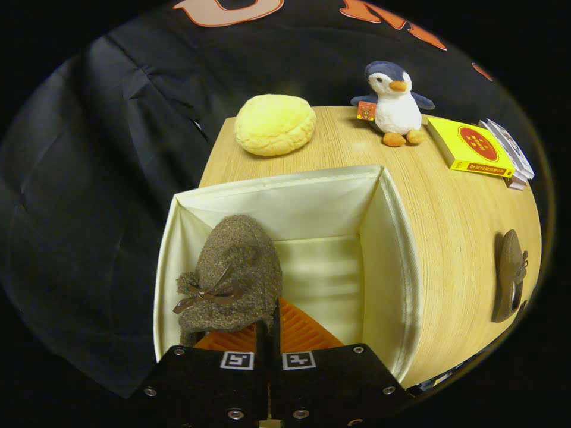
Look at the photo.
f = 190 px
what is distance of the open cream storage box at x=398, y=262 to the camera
Approximately 12.7cm.
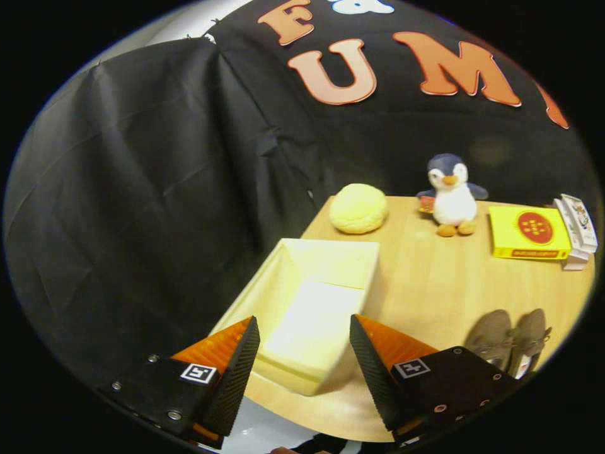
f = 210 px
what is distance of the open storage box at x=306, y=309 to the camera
Approximately 41.9cm.
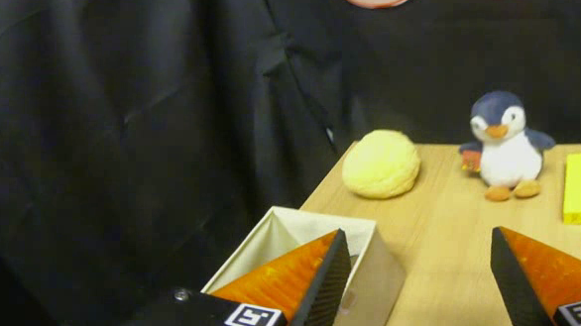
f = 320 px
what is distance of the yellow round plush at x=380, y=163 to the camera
Approximately 62.4cm.
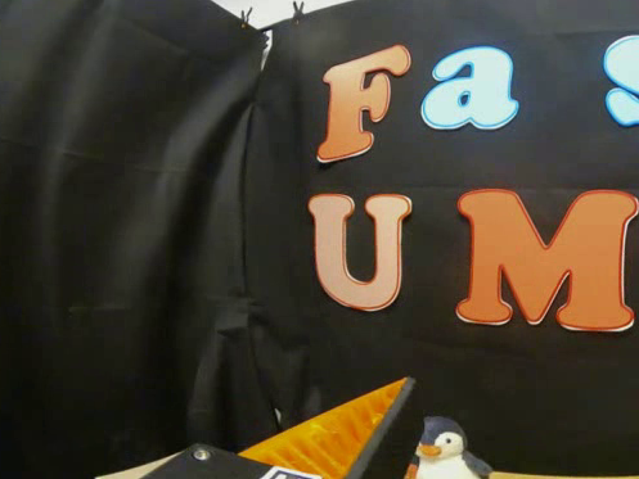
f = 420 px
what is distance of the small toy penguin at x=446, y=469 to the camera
Approximately 61.5cm.
